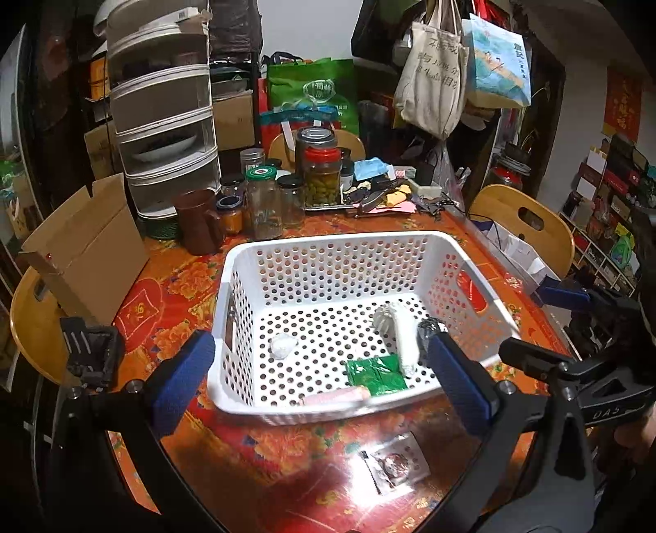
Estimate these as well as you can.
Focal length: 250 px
Taking depth into account, the small white wad at <282, 347> and the green packet at <375, 373> are 0.124 m apart.
Taking depth into account, the white packet at <400, 338> and the white perforated basket at <328, 250> are 0.150 m apart.
To fit around the small white wad, the fingers should spread 0.033 m.
The range from the camera to the brown cup is 0.443 m.
The range from the camera to the green packet at <375, 373> is 0.286 m.
